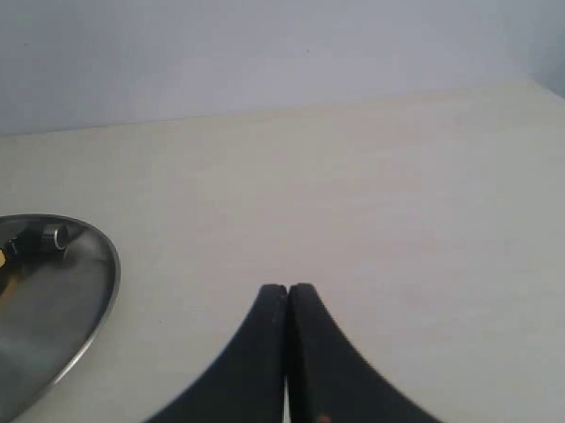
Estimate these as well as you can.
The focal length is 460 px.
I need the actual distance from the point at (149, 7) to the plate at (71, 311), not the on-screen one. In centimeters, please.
40.9cm

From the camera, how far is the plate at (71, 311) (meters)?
0.382m

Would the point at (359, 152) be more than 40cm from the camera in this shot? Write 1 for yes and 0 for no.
1

